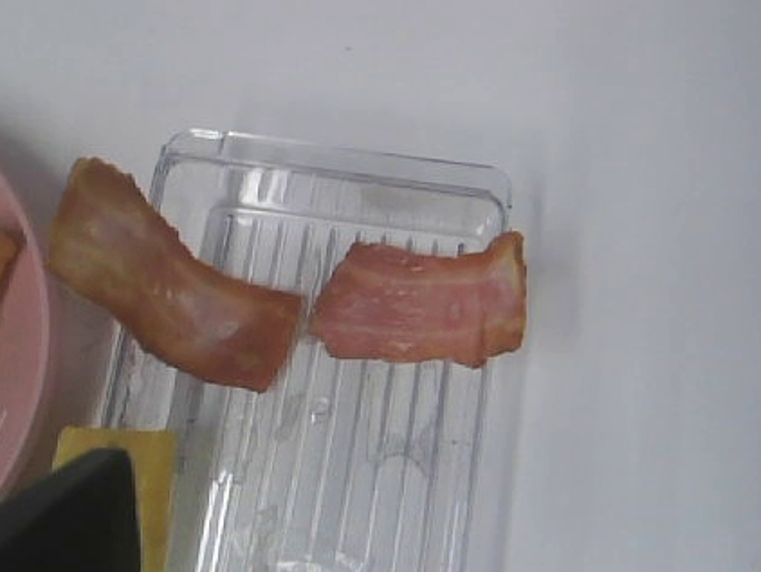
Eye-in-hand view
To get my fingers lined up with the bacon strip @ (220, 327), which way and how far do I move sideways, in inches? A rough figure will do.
4 in to the left, more or less.
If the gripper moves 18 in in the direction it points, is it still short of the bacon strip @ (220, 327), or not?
no
